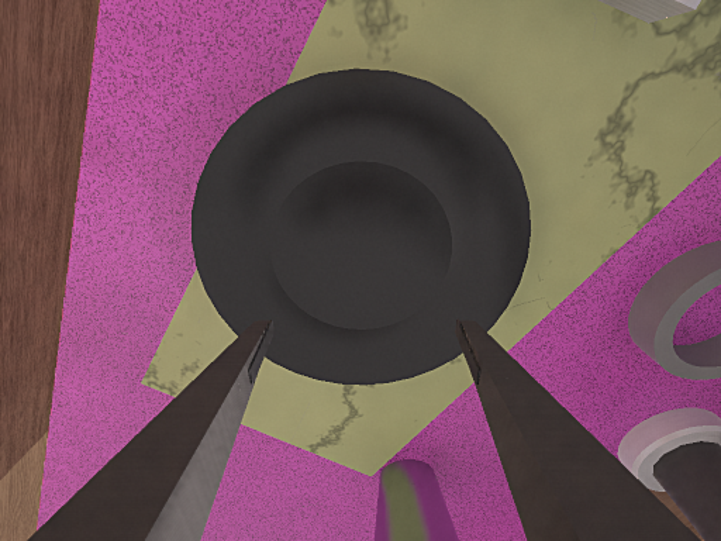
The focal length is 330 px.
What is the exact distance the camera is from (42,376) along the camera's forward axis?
0.884 m

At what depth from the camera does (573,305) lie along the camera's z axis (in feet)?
0.778

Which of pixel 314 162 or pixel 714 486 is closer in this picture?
pixel 314 162

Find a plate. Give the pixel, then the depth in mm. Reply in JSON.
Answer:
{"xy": [361, 224], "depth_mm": 205}

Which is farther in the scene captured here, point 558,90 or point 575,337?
point 575,337

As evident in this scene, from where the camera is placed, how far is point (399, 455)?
312mm

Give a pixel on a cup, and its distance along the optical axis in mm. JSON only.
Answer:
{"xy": [411, 505], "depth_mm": 271}

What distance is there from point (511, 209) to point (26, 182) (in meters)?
0.787

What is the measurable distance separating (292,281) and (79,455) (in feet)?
0.952

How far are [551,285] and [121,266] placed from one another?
29.6 cm

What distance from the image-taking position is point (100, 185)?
198 mm

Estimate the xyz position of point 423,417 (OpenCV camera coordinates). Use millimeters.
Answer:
(55, 129, 288)

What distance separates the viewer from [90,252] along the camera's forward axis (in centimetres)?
21.7

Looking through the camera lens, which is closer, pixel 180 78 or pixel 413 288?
pixel 180 78

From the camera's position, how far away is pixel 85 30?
55.9 cm

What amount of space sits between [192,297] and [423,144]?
0.607ft

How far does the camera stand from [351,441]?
0.990 ft

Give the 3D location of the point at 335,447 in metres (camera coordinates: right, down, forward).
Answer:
(-0.023, 0.165, 0.305)

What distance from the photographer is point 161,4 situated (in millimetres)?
159
